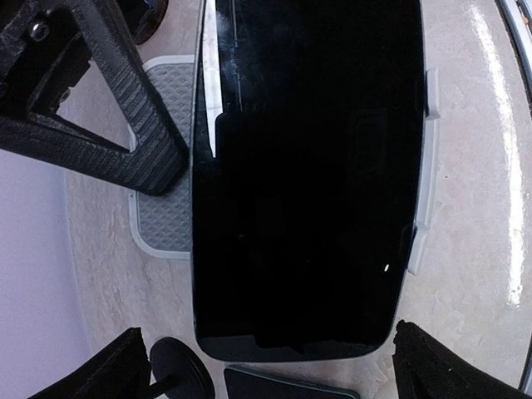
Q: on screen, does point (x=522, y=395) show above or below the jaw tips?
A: Below
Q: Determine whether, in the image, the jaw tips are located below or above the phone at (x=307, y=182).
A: Below
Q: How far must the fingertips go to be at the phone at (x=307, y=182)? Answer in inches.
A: Around 2.3 inches
